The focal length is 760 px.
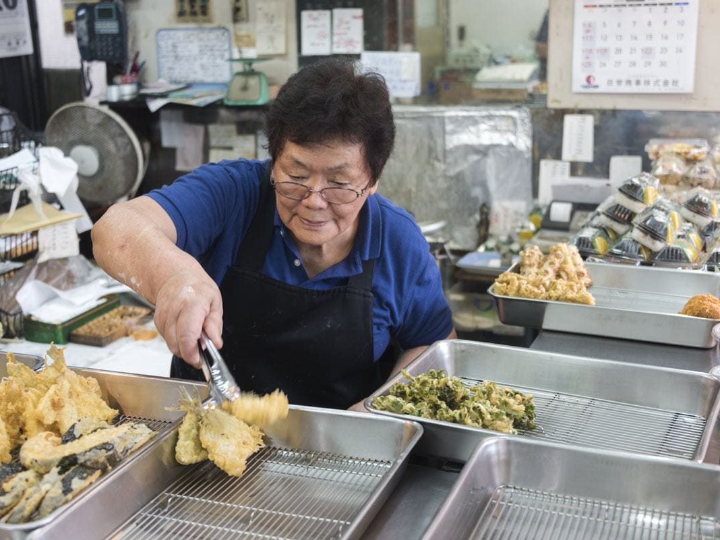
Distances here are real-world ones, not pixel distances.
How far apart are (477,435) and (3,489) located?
88 cm

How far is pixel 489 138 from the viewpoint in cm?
457

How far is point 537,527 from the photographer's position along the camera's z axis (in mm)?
1351

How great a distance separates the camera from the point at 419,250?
2.33m

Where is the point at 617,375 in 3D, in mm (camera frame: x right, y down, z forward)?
(647, 264, 1896)

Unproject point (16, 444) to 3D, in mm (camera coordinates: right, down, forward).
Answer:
(-704, 358, 1571)

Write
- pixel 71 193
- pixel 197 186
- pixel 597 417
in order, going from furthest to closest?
pixel 71 193 → pixel 197 186 → pixel 597 417

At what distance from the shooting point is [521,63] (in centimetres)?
437

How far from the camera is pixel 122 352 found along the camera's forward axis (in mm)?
4130

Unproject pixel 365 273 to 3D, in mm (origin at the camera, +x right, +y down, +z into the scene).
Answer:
(15, 10, 2215)

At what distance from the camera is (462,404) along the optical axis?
5.40 feet

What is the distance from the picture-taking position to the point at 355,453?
1571 mm

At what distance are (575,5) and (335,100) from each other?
9.04ft

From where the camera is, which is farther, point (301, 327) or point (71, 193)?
point (71, 193)

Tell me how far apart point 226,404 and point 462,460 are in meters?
0.49

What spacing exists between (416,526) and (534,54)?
11.5ft

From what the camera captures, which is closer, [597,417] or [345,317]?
[597,417]

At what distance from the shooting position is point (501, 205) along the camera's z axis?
4.69 m

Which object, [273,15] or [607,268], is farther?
[273,15]

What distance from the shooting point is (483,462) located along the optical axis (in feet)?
4.65

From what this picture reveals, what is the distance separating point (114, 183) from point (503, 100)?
2524 millimetres

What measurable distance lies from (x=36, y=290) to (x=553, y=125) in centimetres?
309

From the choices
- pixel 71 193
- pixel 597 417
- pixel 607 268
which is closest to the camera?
pixel 597 417
